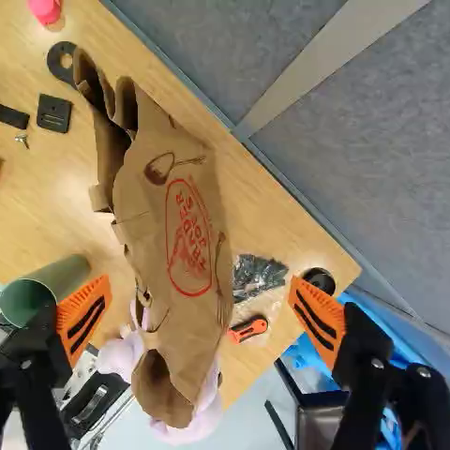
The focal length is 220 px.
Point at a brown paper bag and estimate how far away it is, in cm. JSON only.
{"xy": [163, 199], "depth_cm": 28.8}
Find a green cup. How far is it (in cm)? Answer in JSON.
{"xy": [56, 277], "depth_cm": 38.8}
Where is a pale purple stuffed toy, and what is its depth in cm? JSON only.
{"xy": [119, 356], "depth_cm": 44.5}
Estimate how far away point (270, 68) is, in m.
0.31
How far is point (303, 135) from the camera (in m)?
0.38
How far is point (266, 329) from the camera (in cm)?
58.6
